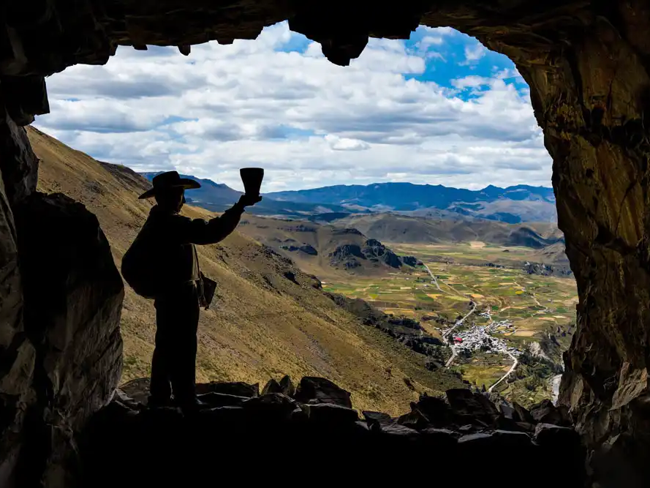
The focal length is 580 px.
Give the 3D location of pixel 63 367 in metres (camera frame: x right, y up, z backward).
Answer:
(-3.46, -1.64, -7.65)

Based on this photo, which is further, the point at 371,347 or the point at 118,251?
the point at 371,347

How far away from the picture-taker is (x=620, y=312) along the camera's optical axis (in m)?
8.98

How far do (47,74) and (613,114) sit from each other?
7.71m

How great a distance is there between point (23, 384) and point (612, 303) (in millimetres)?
8573

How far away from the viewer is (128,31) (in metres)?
7.84

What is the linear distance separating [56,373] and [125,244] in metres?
36.6

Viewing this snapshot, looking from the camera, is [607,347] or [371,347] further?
[371,347]

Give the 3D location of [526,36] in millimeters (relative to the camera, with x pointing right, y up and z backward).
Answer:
(3100, 3190, -8803)

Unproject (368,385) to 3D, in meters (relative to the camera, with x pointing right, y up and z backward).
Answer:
(2.56, -8.24, -33.57)

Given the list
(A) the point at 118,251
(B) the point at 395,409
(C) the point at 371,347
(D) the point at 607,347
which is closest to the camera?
(D) the point at 607,347

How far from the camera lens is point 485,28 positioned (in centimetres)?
872

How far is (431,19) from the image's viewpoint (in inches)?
329

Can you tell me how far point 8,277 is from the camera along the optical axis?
22.1ft

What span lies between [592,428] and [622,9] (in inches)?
239

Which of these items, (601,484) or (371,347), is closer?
(601,484)

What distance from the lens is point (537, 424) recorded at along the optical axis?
31.4ft

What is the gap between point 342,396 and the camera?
10.6 metres

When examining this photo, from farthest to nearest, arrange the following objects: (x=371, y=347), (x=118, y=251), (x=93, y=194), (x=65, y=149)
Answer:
1. (x=65, y=149)
2. (x=93, y=194)
3. (x=371, y=347)
4. (x=118, y=251)

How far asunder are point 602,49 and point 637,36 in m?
0.93

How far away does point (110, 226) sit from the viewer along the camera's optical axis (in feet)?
152

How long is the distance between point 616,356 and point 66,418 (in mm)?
8334

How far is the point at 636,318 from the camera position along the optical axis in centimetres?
850
